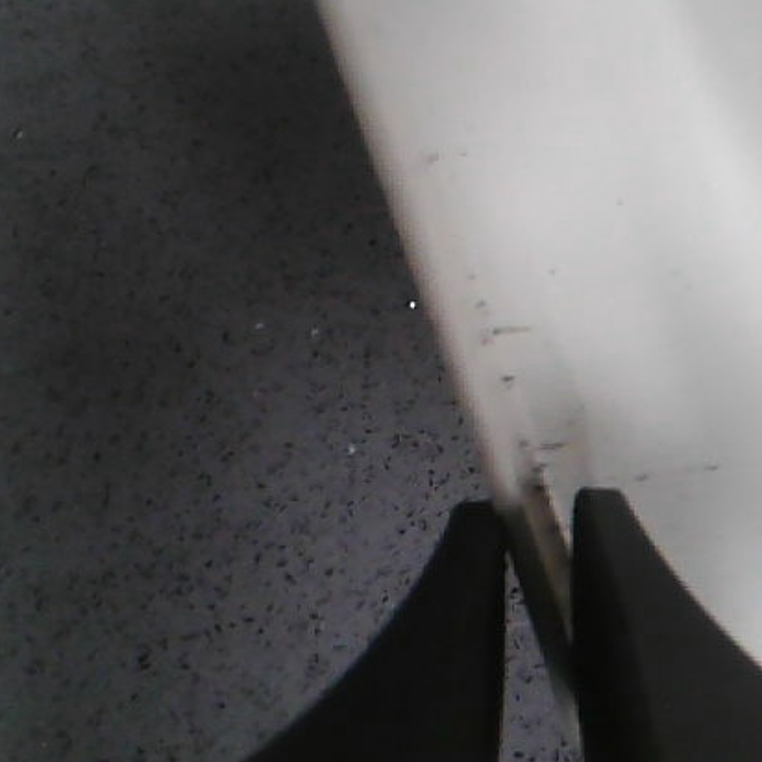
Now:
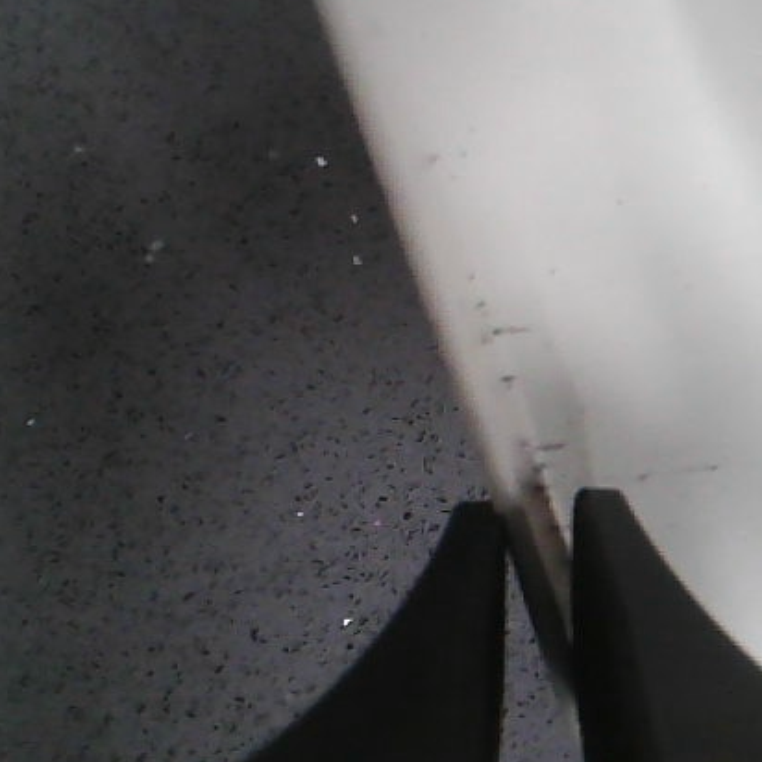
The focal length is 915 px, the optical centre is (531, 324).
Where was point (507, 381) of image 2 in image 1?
moved
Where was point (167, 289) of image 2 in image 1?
[152, 41]
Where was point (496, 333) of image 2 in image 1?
moved
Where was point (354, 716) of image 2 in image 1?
on the gripper
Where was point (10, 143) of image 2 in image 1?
out of view
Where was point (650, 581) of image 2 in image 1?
on the gripper
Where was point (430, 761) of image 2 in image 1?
on the gripper
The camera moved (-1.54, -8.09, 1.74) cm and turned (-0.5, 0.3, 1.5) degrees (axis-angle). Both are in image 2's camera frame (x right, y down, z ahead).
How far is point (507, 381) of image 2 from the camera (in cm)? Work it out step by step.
In image 1: it moved, so can't triangulate
Estimated depth ~ 14.0 cm
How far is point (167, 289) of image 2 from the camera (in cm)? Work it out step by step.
In image 1: (152, 41)
Lens distortion: small
Without the rotation = (152, 41) rotated by (0.5, -0.3, -1.5) degrees = (138, 42)
Shift in y = 42 - 289 = -247 px
Pixels from centre = 42 - 324 = -282 px
Depth = (focal length * move down - pixels from centre * move ahead) / shift = (915 * (-8.09) - (-282) * 1.74) / (-247) = (-7402.35 - (-490.68)) / (-247) = -6911.67 / (-247) = 28.0 cm
